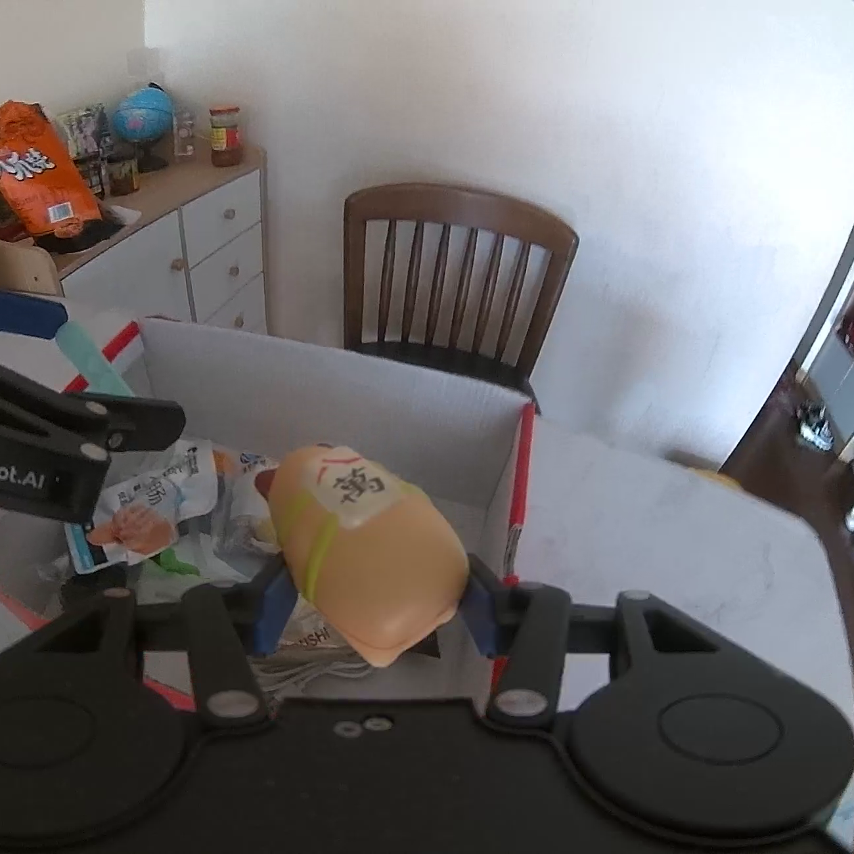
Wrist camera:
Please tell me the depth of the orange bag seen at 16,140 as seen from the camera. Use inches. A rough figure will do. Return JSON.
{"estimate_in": 15}
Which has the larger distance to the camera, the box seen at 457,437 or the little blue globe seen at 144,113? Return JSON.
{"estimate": "little blue globe"}
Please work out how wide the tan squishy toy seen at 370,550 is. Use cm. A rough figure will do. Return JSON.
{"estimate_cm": 4}
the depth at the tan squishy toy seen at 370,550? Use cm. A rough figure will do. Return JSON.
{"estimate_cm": 11}
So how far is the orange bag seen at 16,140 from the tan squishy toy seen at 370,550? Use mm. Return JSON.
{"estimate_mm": 674}
